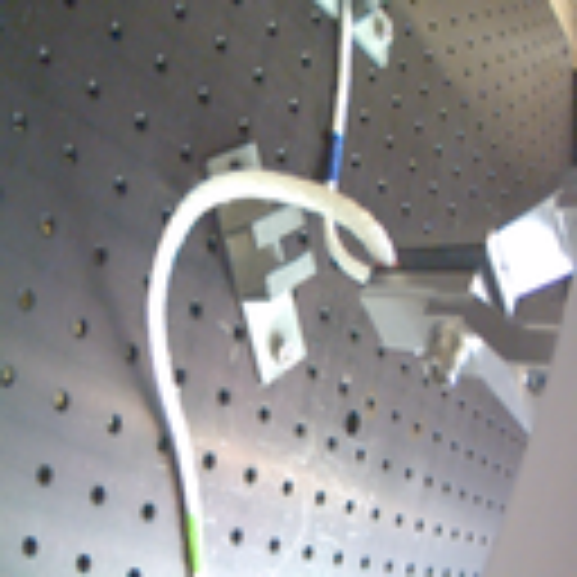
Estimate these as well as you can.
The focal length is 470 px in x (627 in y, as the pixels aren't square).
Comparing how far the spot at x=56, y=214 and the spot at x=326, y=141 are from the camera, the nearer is the spot at x=56, y=214.
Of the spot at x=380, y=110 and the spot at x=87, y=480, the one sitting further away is the spot at x=380, y=110.
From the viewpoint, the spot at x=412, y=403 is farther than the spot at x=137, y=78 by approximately 102 mm.
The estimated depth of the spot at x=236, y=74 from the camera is 233 mm.
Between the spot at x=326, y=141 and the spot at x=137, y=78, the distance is 113 mm.
